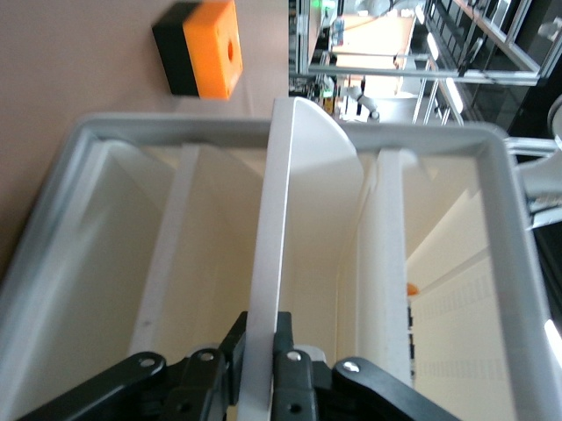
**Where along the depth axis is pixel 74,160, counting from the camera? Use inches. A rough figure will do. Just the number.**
9

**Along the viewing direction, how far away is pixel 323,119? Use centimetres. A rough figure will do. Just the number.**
20

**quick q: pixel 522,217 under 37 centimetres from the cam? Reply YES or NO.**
YES.

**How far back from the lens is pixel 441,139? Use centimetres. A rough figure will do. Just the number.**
22

